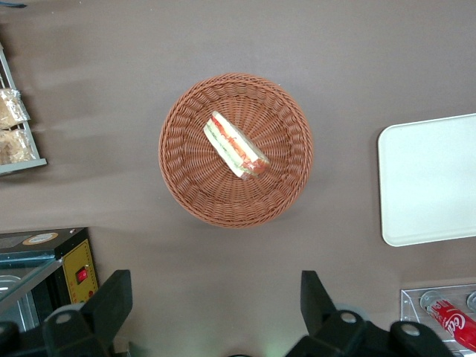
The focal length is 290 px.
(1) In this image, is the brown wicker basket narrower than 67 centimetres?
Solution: yes
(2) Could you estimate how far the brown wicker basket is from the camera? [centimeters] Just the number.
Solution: 59.9
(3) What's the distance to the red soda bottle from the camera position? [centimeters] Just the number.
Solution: 56.1
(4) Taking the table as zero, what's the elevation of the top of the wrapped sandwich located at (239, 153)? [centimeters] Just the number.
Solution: 13.0
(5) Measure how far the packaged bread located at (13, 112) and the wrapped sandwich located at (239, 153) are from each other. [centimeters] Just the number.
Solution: 45.1
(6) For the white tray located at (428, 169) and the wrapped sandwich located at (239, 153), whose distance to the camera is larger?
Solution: white tray
